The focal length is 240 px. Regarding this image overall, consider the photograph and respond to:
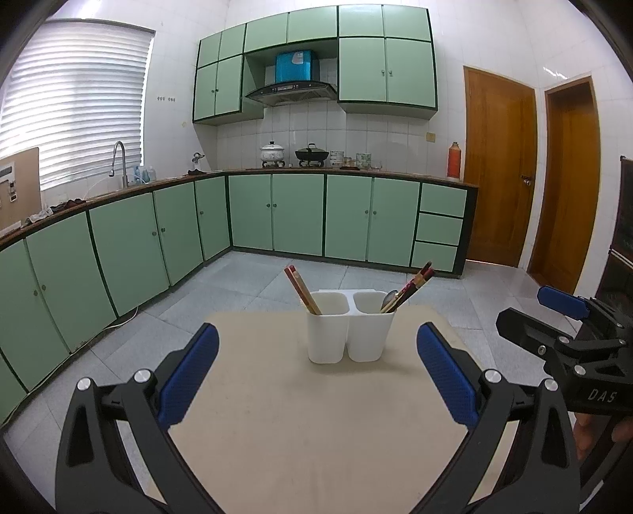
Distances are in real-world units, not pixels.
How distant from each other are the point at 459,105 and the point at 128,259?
2983mm

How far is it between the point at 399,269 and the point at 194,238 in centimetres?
170.3

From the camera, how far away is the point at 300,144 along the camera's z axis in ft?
7.589

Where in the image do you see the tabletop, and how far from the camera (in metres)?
[317,435], 0.286 metres

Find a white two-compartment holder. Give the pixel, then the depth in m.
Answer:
(350, 328), 0.393 m

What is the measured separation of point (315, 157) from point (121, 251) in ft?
5.555

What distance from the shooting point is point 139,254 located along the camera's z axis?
4.067 ft

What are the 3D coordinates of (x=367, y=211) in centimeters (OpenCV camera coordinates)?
(38.5, -37.3, 184.5)

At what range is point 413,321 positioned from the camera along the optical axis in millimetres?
545

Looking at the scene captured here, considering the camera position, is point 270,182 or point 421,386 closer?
point 421,386

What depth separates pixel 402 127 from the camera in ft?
6.484

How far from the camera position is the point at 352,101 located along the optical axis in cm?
162.8

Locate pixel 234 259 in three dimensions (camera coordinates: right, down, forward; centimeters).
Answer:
(-77.7, 0.0, 217.2)

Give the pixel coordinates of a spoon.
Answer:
(390, 299)

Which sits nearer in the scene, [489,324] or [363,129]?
[489,324]

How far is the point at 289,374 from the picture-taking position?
0.400 metres

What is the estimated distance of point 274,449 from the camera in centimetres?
25.9

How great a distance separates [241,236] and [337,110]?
62.00 inches

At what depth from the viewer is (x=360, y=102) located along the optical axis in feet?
5.330

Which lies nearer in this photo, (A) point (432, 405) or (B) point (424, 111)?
(A) point (432, 405)
